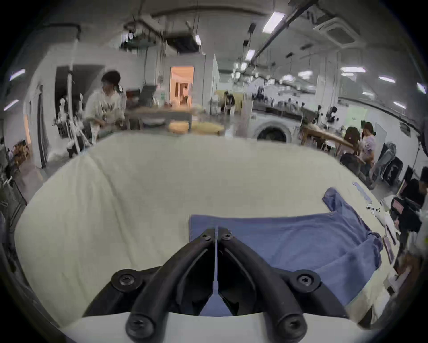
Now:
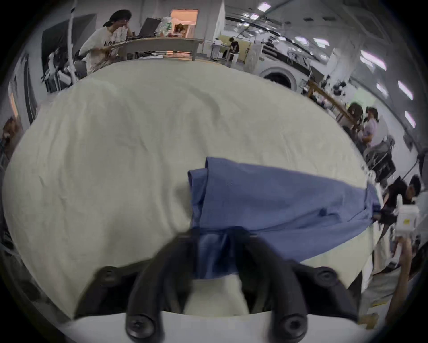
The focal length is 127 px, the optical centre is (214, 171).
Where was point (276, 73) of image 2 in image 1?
[269, 127]
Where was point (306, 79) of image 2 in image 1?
[299, 124]
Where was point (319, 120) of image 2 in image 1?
[316, 180]
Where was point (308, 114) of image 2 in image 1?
[303, 180]
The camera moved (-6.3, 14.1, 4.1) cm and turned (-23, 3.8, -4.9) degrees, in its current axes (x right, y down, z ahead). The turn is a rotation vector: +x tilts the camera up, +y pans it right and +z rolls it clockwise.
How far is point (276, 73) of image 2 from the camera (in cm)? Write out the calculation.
Match in image 1: (269, 127)
Lens distortion: too large to triangulate
Depth ≈ 89.1 cm
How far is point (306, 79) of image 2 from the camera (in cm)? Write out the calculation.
Match in image 1: (299, 124)
Lens distortion: too large to triangulate
Depth ≈ 83.9 cm
